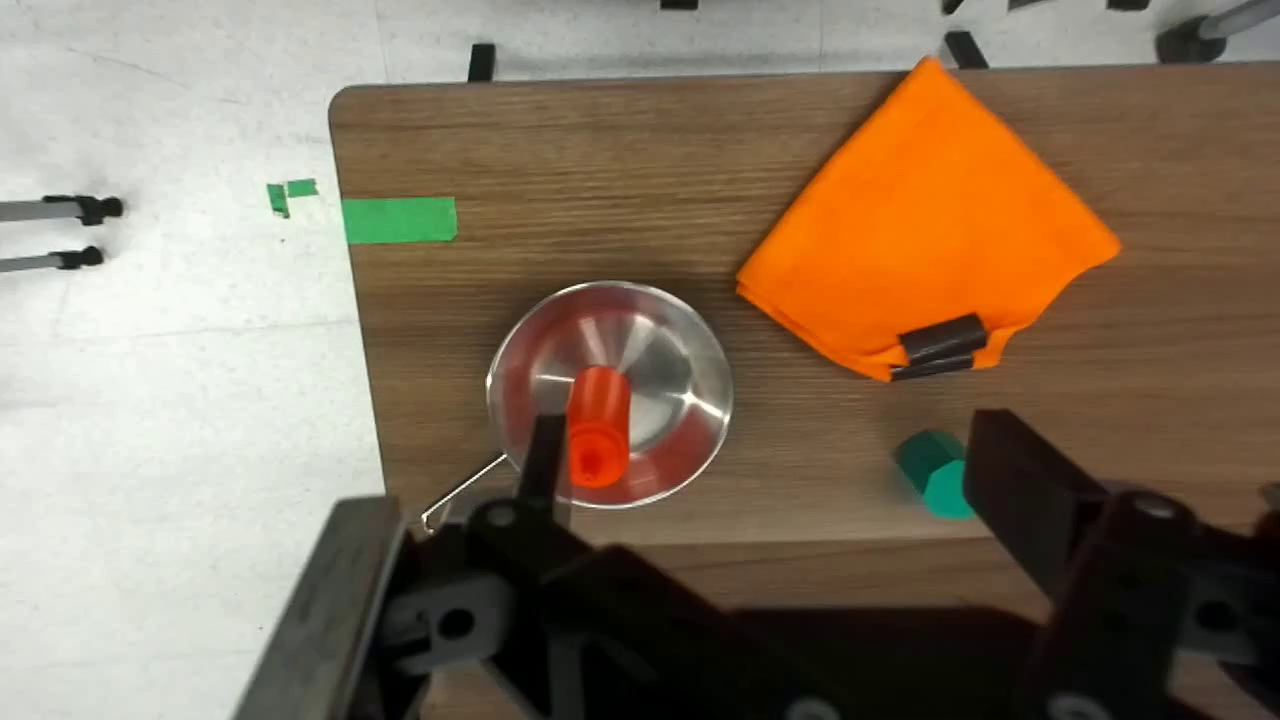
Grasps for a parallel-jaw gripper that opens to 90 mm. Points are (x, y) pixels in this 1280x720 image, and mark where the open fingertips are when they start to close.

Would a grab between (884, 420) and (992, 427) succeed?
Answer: No

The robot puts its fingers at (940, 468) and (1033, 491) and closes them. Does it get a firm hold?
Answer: No

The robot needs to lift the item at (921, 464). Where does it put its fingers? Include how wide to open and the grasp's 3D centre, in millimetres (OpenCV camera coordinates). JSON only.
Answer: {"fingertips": [[888, 454], [958, 470]], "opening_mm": 45, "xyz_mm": [169, 60, 442]}

